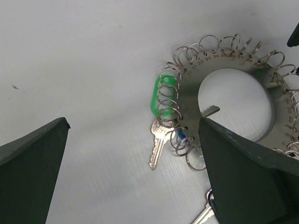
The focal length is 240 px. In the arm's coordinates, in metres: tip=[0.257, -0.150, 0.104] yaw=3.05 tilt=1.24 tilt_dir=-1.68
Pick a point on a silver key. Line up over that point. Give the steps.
Silver key: at (156, 145)
Going straight down, the gripper lands at: (128, 145)
Offset right in the picture ≈ 0.027 m
Offset up in the picture ≈ -0.001 m
Picture right, in the arm's axes = (cos(yaw), sin(yaw)) = (cos(3.05), sin(3.05)) = (-0.996, 0.091)
Picture up, in the arm's axes = (-sin(yaw), cos(yaw)) = (-0.091, -0.996)
Move = offset right × picture right + offset up × picture up = 0.027 × (-0.996, 0.091) + (-0.001) × (-0.091, -0.996) = (-0.027, 0.003) m
Goal = tip + move = (0.257, -0.150) + (-0.027, 0.003) = (0.230, -0.147) m
Length of the move = √((-0.027)² + 0.003²) = 0.027 m
Lined up already (within 0.02 m)? 0.027 ≥ 0.02, so no
